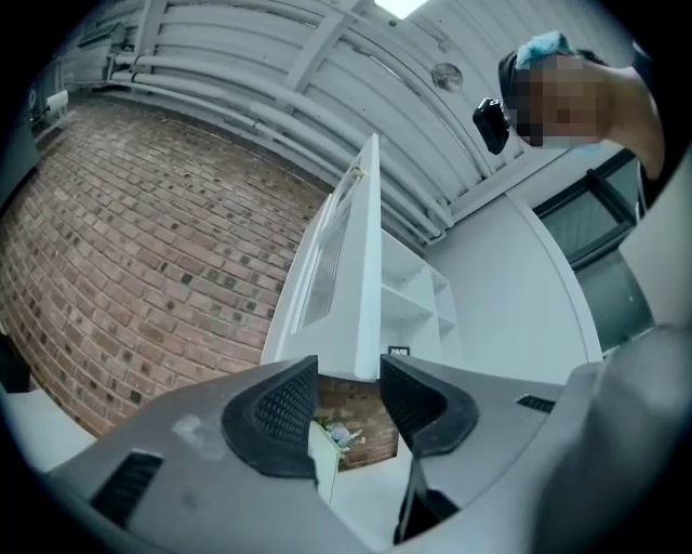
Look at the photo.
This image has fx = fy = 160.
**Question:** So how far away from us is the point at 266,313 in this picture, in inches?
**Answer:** 23.6 inches.

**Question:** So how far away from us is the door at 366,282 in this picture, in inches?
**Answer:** 5.2 inches.

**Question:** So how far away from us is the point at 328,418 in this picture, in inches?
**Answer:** 21.3 inches.

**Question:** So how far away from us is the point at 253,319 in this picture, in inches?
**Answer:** 22.1 inches.

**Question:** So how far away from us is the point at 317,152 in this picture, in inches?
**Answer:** 40.5 inches.

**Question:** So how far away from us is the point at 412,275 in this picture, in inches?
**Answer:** 39.1 inches.

